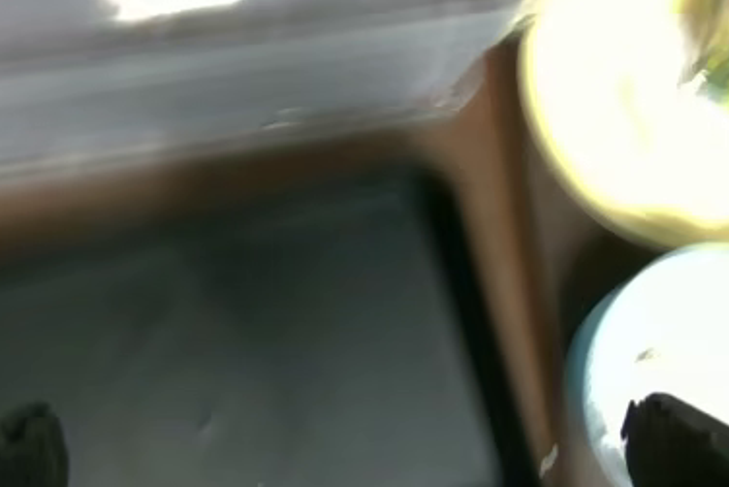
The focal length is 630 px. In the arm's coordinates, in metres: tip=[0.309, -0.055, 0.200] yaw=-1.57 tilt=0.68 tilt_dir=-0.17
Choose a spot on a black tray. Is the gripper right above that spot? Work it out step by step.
Black tray: at (254, 352)
Going straight down, the gripper lands at: (279, 372)
Offset right in the image ≈ -0.011 m
Offset up in the image ≈ 0.009 m
Image right, in the arm's axes = (cos(yaw), sin(yaw)) = (cos(-1.57), sin(-1.57)) = (0.001, -1.000)
Image up, in the arm's axes = (-sin(yaw), cos(yaw)) = (1.000, 0.001)
Move = offset right · image right + offset up · image up = -0.011 · (0.001, -1.000) + 0.009 · (1.000, 0.001) = (0.009, 0.011) m
Target = tip + move = (0.309, -0.055) + (0.009, 0.011) = (0.318, -0.044) m
Distance to move = √(0.009² + 0.011²) = 0.014 m
Lined up (within 0.02 m)? 0.014 < 0.02, so yes
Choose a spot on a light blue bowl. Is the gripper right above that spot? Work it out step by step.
Light blue bowl: at (712, 286)
Going straight down, the gripper lands at: (279, 372)
Offset right in the image ≈ 0.201 m
Offset up in the image ≈ 0.041 m
Image right, in the arm's axes = (cos(yaw), sin(yaw)) = (cos(-1.57), sin(-1.57)) = (0.001, -1.000)
Image up, in the arm's axes = (-sin(yaw), cos(yaw)) = (1.000, 0.001)
Move = offset right · image right + offset up · image up = 0.201 · (0.001, -1.000) + 0.041 · (1.000, 0.001) = (0.041, -0.201) m
Target = tip + move = (0.309, -0.055) + (0.041, -0.201) = (0.350, -0.256) m
Distance to move = √(0.041² + (-0.201)²) = 0.205 m
Lined up (within 0.02 m)? 0.205 ≥ 0.02, so no
